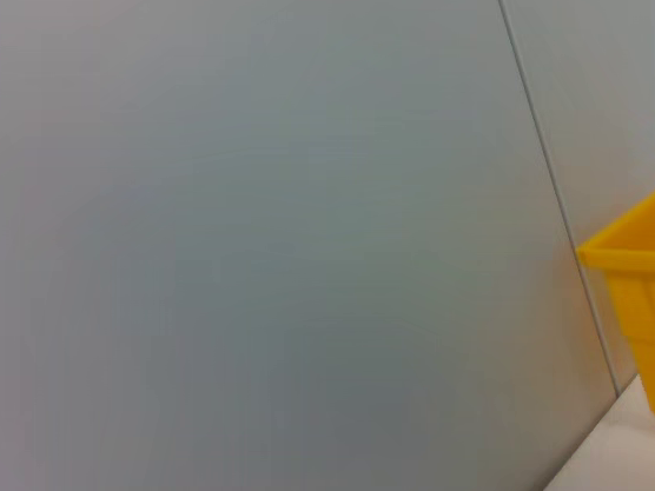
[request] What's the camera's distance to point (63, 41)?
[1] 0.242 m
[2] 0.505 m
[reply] 1
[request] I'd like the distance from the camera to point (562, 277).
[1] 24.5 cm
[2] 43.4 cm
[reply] 2
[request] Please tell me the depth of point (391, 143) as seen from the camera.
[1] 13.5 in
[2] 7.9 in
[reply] 1
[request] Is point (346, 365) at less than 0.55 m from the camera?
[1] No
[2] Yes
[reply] 2
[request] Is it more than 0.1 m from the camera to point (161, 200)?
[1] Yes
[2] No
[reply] 1
